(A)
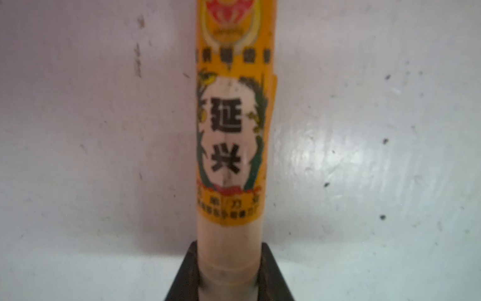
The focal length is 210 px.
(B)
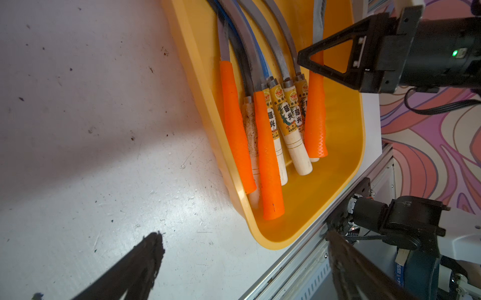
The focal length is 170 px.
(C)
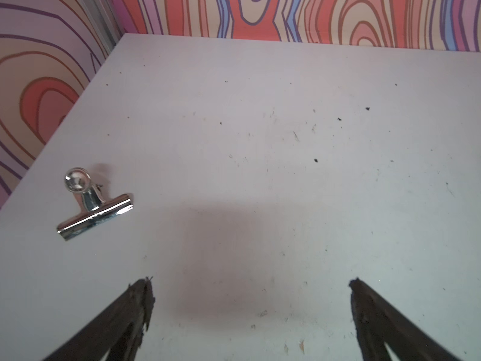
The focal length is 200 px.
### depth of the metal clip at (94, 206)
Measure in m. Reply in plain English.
Roughly 0.200 metres.

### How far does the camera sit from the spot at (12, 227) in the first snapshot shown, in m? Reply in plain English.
0.093 metres from the camera.

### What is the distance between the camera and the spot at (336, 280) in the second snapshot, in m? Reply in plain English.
0.085 metres.

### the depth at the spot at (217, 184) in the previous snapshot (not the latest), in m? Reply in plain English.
It's 0.213 metres away.

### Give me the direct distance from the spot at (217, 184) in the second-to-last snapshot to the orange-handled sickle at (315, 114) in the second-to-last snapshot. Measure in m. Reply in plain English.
Around 0.162 metres, point to point.

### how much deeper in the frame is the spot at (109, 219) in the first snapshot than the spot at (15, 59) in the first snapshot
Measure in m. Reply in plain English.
0.028 metres more distance.

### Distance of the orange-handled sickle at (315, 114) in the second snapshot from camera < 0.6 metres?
Yes

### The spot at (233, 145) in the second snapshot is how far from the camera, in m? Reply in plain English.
That's 0.190 metres.

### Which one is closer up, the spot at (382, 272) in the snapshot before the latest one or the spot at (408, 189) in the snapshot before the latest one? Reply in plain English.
Closer: the spot at (382, 272) in the snapshot before the latest one

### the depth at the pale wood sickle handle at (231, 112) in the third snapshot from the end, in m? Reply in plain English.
About 0.054 metres.

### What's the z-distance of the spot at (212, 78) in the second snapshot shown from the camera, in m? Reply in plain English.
Its depth is about 0.196 metres.

